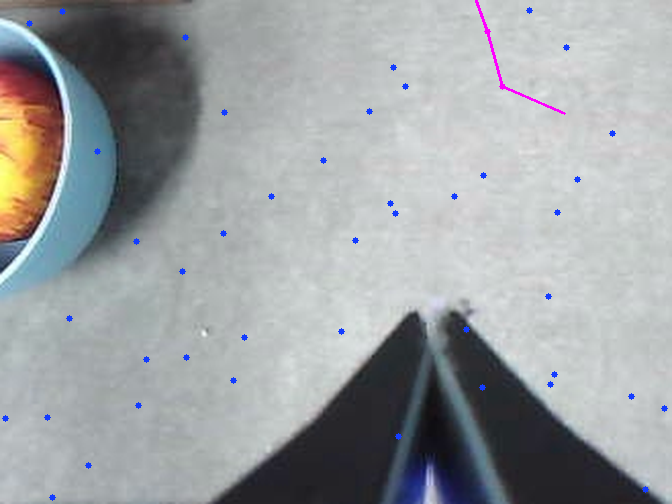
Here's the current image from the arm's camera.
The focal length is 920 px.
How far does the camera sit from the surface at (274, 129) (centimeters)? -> Its depth is about 38.8 cm.
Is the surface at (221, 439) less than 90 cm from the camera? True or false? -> True
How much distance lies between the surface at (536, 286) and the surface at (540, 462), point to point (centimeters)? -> Just about 24.6 cm.
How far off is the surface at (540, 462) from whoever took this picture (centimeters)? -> That's 8.9 cm.
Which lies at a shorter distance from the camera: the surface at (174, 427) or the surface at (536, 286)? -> Looks like the surface at (536, 286).
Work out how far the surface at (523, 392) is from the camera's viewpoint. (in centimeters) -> Close to 10.4 cm.
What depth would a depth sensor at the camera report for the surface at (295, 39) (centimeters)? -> Around 38.8 cm.
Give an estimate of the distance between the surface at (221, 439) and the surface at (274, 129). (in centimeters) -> The distance is about 12.7 cm.
